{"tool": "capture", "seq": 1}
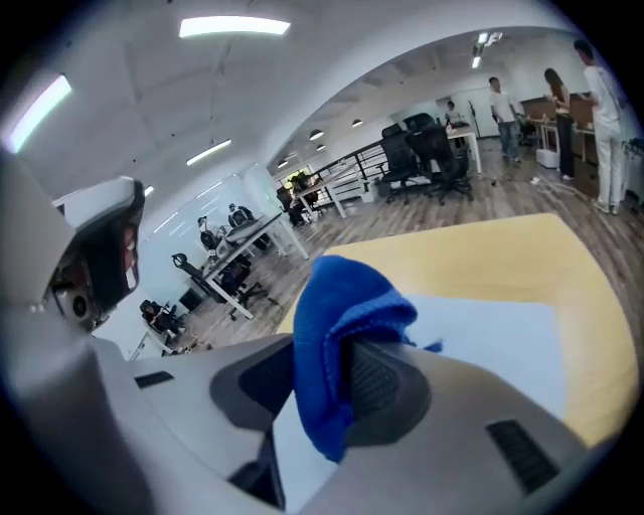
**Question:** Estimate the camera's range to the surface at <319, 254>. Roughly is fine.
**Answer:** Approx. 2.2 metres.

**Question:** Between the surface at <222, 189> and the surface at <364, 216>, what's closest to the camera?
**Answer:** The surface at <364, 216>.

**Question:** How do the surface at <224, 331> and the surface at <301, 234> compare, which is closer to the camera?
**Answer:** The surface at <224, 331>.

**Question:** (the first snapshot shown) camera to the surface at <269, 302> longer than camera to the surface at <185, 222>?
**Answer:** No.

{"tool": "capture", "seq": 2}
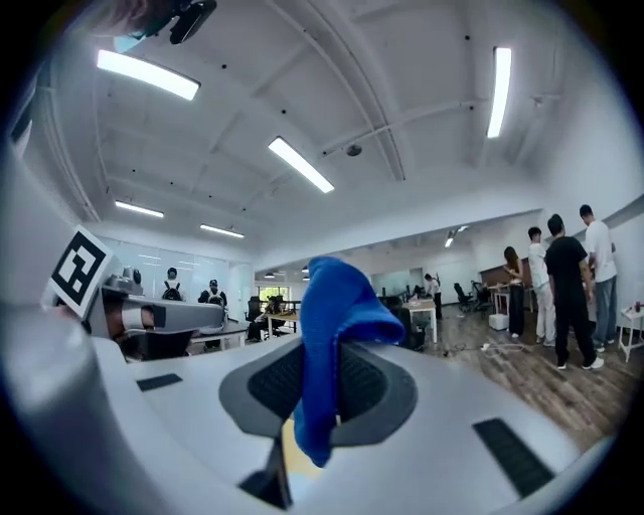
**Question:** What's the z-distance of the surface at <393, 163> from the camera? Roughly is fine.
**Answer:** Approx. 2.7 metres.

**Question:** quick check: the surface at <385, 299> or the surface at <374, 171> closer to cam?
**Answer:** The surface at <385, 299>.

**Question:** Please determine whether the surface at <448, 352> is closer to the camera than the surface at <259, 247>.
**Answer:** Yes.

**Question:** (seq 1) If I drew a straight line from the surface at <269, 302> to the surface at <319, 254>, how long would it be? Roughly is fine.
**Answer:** Approx. 1.0 metres.

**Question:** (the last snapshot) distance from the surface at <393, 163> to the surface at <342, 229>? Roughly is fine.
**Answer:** Approx. 1.9 metres.

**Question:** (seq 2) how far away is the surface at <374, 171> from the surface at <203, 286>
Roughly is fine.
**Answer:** Approx. 5.6 metres.

